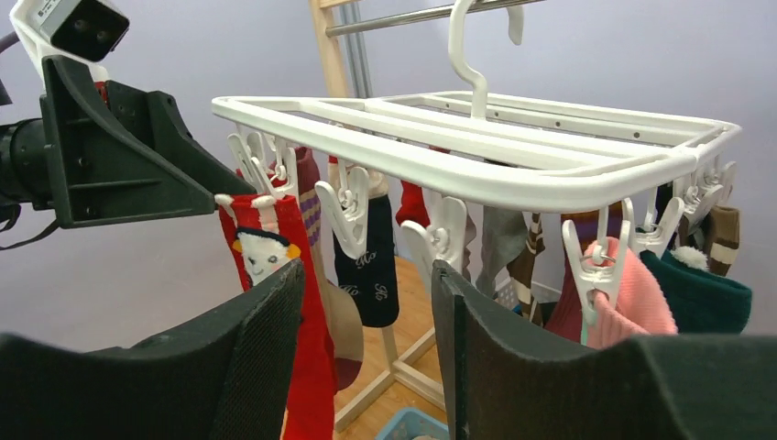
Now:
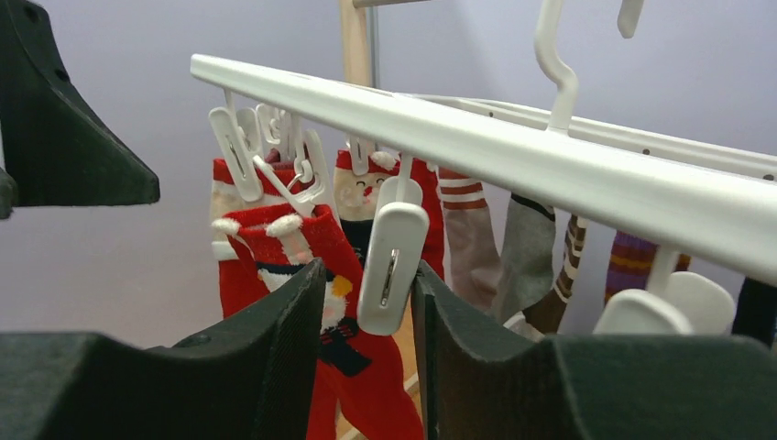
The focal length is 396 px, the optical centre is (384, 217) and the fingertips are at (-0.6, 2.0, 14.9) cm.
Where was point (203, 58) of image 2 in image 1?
[220, 102]
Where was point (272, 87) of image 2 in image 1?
[269, 123]
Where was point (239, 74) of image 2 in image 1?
[245, 114]
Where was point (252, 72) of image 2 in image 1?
[254, 113]
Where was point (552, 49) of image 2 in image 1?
[462, 62]
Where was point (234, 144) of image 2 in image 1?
[244, 157]
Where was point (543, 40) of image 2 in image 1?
[455, 58]
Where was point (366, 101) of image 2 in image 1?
[332, 135]
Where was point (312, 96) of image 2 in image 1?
[297, 130]
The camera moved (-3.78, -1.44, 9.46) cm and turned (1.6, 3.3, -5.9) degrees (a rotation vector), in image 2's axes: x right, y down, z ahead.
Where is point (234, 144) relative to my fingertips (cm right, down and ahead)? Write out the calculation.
Match in image 1: (244, 157)
Lens distortion: small
Without the rotation = (244, 157) rotated by (-1.6, -3.3, 5.9) degrees = (225, 152)
Disparity in x = 225 - 234 = -9 px, too small to triangulate
Depth ~ 21.8 cm
Right of the camera ~ -8.4 cm
Down from the camera ~ -4.1 cm
Offset = (right, down, depth) - fingertips = (-8.4, -4.1, 21.8) - (-0.6, 2.0, 14.9) = (-7.8, -6.1, 6.9) cm
Would closing now pinch that exact spot? no
